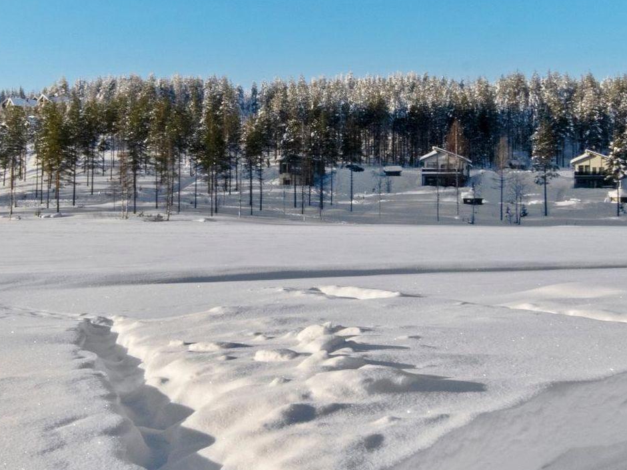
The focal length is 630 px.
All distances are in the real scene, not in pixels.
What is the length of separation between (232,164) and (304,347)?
6340 cm

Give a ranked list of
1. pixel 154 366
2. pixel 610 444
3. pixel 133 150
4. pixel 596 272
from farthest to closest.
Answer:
pixel 133 150
pixel 596 272
pixel 154 366
pixel 610 444

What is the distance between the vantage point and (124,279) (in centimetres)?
984

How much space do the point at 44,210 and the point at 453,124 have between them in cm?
4900

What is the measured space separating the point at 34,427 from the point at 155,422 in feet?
2.30

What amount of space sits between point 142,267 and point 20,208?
5039 centimetres

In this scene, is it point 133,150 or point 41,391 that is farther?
point 133,150

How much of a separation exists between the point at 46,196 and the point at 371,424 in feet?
204

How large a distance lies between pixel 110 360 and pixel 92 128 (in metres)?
64.1

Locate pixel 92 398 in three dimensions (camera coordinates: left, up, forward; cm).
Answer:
(126, -91, 357)

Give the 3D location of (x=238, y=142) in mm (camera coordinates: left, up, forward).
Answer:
(8526, 10558, 69210)

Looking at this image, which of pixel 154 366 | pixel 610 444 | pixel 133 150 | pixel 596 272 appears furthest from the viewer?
pixel 133 150

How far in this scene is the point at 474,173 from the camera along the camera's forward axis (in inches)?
2945

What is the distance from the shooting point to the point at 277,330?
5.46m

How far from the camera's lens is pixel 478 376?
12.7 feet

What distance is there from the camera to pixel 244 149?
64449mm

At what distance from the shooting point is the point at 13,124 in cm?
6552

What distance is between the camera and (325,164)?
70.6 meters

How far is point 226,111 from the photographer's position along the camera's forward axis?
74828 millimetres

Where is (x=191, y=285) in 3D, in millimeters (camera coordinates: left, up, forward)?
(1861, -734, 9453)

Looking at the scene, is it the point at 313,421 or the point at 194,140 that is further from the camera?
the point at 194,140

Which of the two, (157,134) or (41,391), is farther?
(157,134)

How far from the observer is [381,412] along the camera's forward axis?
3177 mm
